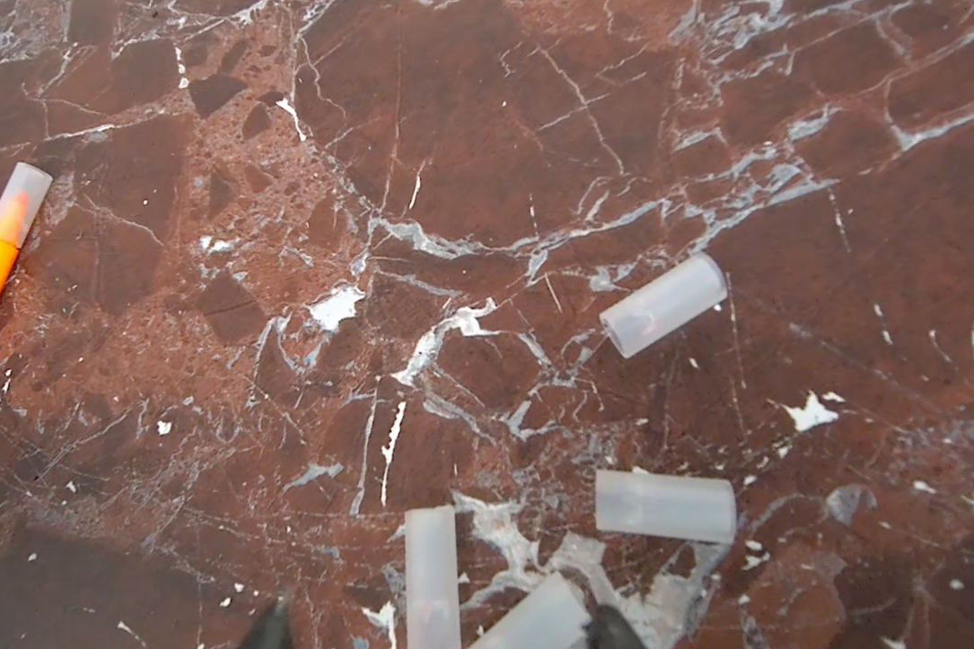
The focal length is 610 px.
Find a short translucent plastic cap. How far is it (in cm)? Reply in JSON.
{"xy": [685, 508], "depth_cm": 16.3}
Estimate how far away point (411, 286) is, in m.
0.224
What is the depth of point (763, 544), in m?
0.167
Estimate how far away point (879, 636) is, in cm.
15.3
